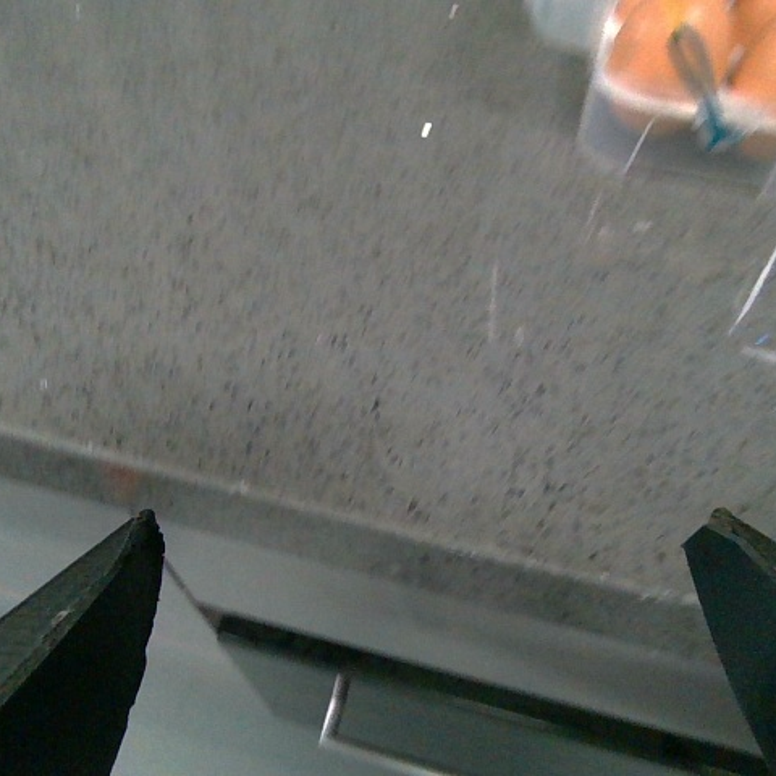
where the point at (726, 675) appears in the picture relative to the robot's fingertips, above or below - below
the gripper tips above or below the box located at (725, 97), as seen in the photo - below
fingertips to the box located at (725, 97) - 0.224 m
